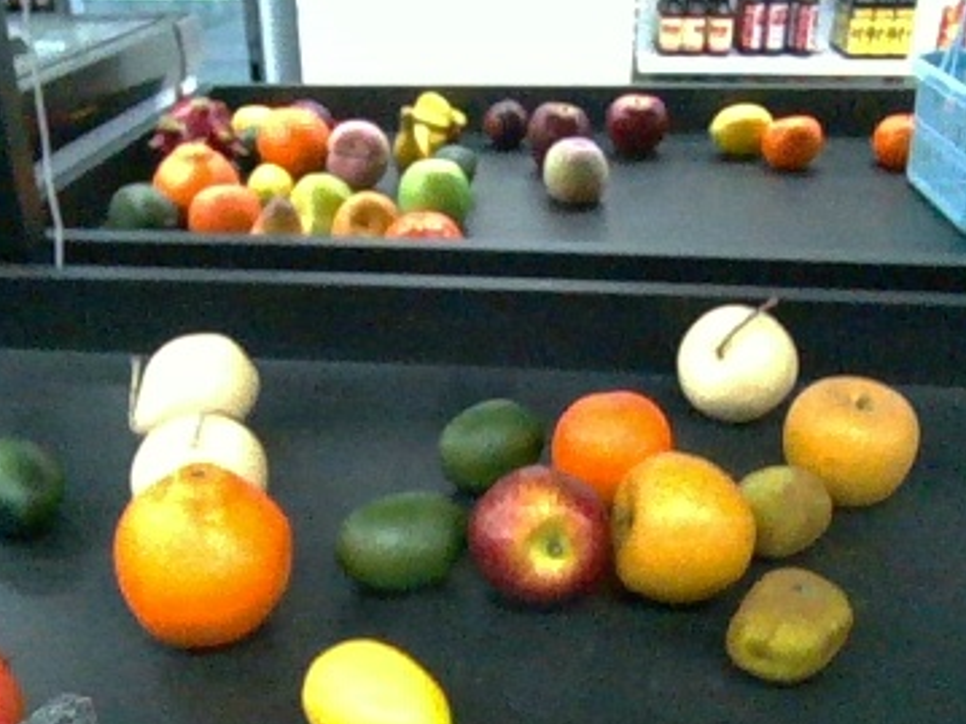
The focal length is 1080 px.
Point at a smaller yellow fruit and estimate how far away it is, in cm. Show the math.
Location: (375, 706)
Opposite edges: (305, 710), (448, 710)
Apparent span = 448 − 305 = 143 px
True span ≈ 7.1 cm
Depth = focal length × true span / apparent span = 1080 × 7.1 / 143 = 53.6 cm
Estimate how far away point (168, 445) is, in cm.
71.4
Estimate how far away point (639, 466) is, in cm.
67.6
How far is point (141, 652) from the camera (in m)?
0.623
